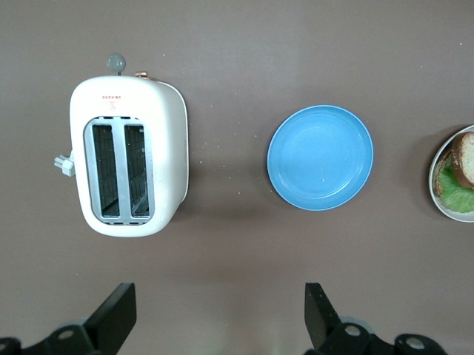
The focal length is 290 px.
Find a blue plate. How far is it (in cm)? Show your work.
Pixel: (320, 159)
Endpoints: (267, 157), (372, 157)
Size in pixels = 372 - 267 = 105 px
Physical size ~ 19.6 cm
Distance = focal length * physical size / size in pixels = 290 * 19.6 / 105 = 54.1 cm
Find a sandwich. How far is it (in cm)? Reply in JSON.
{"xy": [453, 184], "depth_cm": 53.3}
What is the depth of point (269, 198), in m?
0.571
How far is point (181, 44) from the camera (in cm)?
49.6
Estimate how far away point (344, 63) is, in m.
0.512
